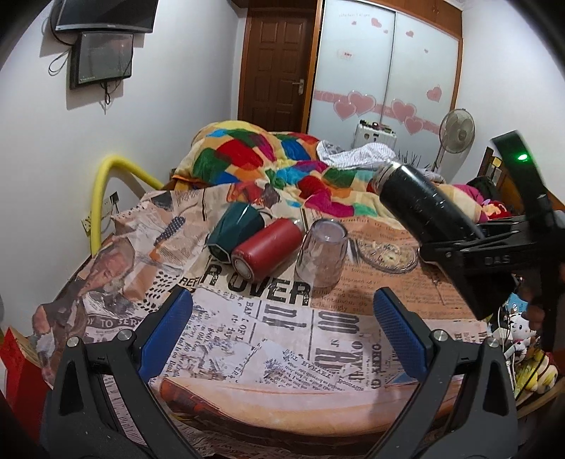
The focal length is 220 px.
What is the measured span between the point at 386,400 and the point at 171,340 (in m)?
0.258

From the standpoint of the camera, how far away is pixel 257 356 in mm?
230

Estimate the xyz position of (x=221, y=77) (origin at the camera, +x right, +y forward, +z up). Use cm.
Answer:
(-72.1, 202.7, 176.6)

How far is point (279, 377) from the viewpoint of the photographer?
209 millimetres

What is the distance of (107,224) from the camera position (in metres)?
0.991

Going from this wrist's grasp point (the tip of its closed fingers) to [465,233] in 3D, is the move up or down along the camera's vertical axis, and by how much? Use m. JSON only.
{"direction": "up", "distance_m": 0.029}

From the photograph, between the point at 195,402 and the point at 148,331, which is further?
the point at 195,402

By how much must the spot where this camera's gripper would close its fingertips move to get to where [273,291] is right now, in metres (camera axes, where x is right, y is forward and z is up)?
(-0.014, 0.181, -0.059)

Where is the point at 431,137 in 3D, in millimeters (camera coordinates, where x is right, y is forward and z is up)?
(1572, 1766, 953)

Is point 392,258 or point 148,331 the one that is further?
point 392,258

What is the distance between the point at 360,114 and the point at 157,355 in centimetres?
228.7

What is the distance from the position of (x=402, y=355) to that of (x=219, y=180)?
0.688 meters

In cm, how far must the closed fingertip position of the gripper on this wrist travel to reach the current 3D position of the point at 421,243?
15.8

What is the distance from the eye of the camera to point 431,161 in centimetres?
189.0

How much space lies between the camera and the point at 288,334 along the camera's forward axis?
0.842ft

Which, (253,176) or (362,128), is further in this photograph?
(362,128)

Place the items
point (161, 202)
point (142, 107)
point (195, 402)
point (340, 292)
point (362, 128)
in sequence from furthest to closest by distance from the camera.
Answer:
point (362, 128)
point (142, 107)
point (161, 202)
point (340, 292)
point (195, 402)

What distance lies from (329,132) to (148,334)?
2.260 metres

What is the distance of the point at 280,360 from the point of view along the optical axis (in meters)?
0.228

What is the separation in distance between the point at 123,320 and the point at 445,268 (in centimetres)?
47.1

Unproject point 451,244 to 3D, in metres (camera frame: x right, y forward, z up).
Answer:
(0.152, 0.152, -0.015)

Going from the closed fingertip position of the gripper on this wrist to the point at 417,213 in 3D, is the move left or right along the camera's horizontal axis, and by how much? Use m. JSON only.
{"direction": "right", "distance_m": 0.133}

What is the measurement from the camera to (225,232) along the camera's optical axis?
324 millimetres

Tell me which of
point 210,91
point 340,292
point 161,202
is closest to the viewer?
point 340,292

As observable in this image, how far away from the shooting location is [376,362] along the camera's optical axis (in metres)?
0.224

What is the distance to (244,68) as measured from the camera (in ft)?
7.286

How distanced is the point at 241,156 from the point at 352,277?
0.575 metres
